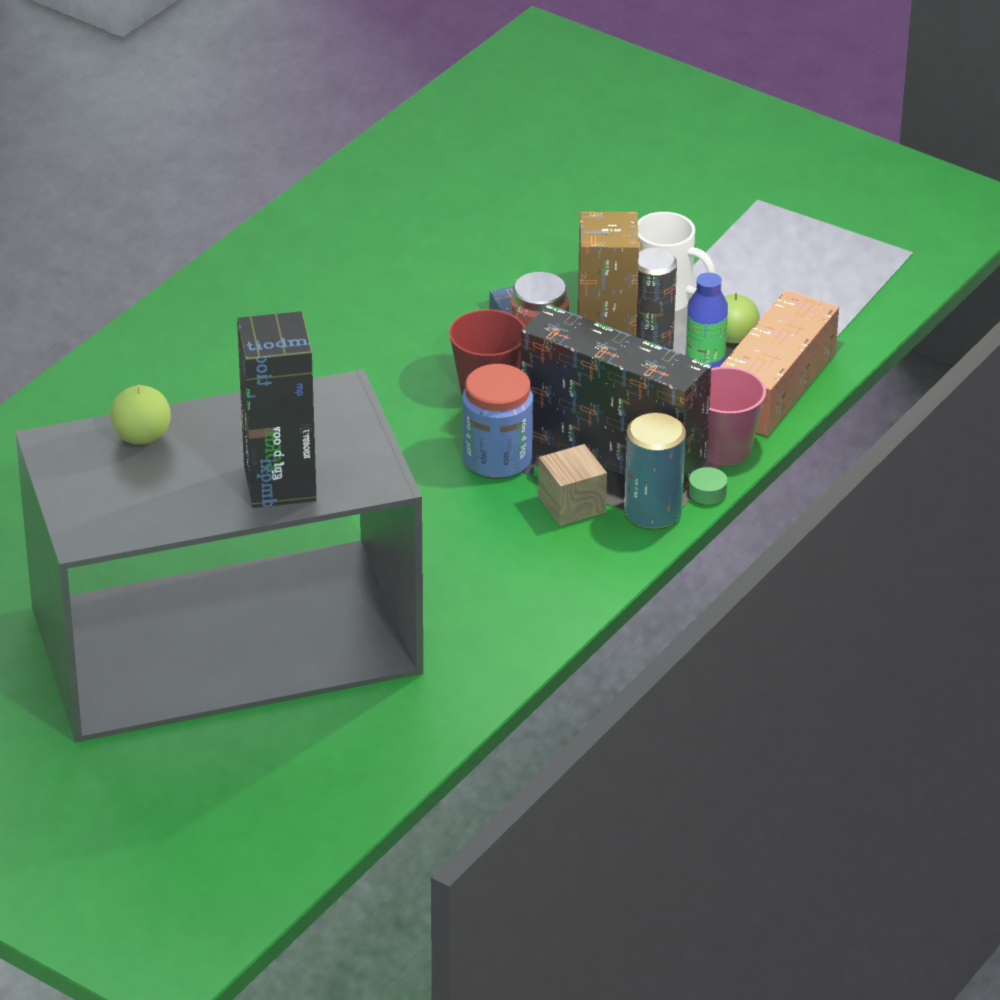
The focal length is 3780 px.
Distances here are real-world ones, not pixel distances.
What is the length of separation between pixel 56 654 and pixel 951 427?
985mm

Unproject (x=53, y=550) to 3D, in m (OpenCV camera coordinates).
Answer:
(-0.461, 0.052, 3.907)

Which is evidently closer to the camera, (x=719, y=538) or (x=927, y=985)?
(x=927, y=985)

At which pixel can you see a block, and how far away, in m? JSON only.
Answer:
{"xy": [572, 484], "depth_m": 4.288}

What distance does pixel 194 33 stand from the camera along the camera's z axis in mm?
6303

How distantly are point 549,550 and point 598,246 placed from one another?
14.47 inches

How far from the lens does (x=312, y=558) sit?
4.26 metres

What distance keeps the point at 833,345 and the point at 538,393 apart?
1.306 ft

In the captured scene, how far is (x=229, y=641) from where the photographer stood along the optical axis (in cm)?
415.2

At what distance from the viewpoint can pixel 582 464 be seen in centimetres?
431.3

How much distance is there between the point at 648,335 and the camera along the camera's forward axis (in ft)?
14.88

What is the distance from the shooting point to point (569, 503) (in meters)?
4.30

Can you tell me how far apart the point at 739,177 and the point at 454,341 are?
603mm

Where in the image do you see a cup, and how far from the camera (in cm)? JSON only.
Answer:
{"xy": [733, 414], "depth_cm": 434.3}

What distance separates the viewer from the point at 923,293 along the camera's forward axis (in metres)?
4.68

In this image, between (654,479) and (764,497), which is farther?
(764,497)

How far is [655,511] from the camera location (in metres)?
4.29

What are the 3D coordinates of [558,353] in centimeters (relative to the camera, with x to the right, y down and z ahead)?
(6.7, -16.8, 434.1)
